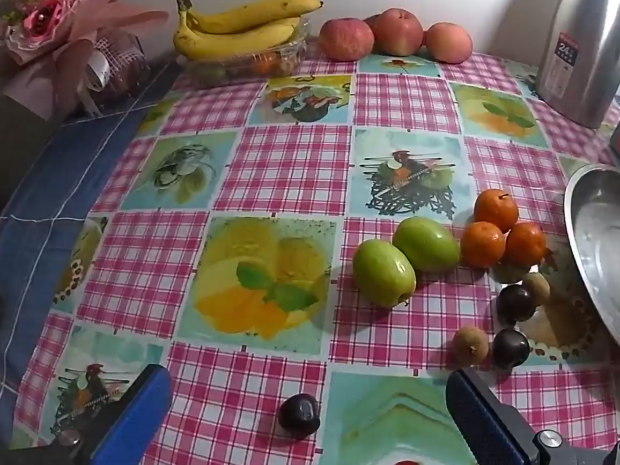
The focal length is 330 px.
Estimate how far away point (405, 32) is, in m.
0.37
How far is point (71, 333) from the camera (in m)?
0.26
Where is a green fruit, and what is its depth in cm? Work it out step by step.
Position in the image: (382, 271)
Opposite edges: (355, 250), (409, 296)
Size in pixels = sqrt((409 - 355)**2 + (296 - 250)**2) = 71 px
Physical size ~ 4.9 cm
Distance from the camera = focal length * physical size / size in pixels = 330 * 4.9 / 71 = 22.8 cm
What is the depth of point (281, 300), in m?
0.25
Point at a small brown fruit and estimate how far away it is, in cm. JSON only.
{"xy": [469, 341], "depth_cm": 19.5}
